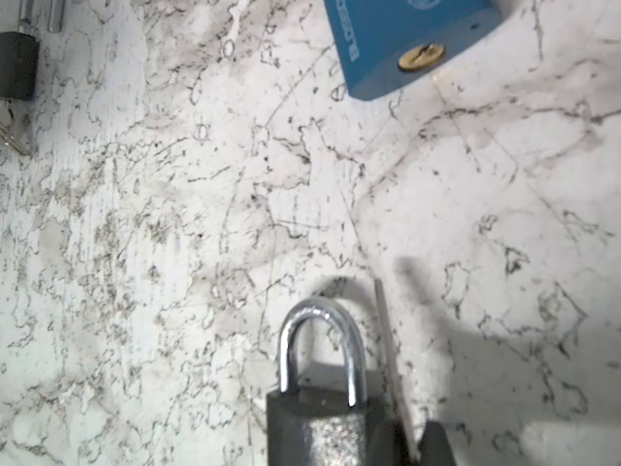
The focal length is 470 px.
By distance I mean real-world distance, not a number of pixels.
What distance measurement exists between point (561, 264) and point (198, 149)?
11.8 cm

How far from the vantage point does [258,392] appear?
0.145 meters

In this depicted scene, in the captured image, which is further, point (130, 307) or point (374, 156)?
point (130, 307)

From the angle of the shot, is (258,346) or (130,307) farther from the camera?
(130,307)

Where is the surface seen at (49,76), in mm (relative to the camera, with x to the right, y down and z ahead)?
(-113, -67, 235)

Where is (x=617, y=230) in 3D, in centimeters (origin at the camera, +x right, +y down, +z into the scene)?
(5.6, 0.0, 7.7)

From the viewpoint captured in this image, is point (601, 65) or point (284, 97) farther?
point (284, 97)

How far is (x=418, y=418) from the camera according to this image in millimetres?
109

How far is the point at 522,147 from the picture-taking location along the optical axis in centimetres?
8.8

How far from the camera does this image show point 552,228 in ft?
0.279

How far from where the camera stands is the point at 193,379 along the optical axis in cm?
16.6

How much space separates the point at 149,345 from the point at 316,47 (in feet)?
0.372

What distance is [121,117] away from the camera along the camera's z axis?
0.194 m

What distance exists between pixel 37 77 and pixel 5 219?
6.8cm

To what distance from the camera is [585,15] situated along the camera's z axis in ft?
0.256

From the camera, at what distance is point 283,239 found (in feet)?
0.449

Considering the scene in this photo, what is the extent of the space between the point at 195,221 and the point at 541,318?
113mm
